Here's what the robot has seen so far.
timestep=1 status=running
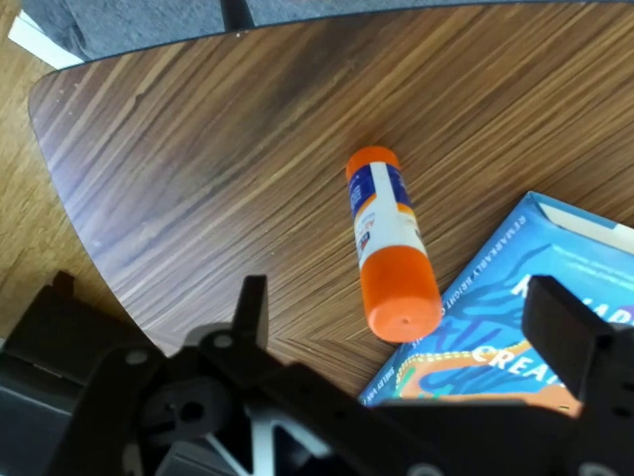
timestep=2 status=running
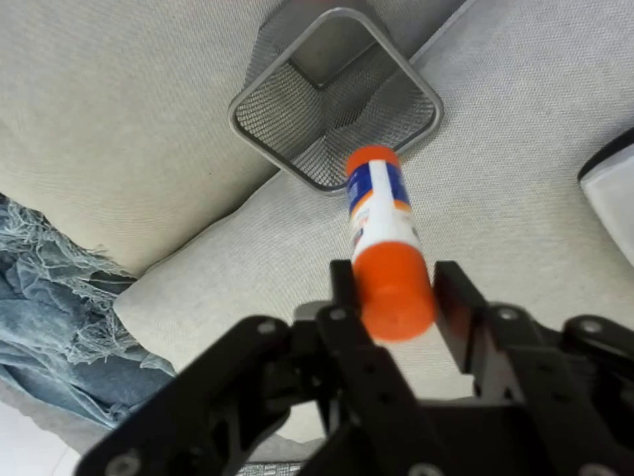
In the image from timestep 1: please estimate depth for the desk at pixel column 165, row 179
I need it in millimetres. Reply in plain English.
Judging by eye, the desk at pixel column 165, row 179 is 257 millimetres from the camera.

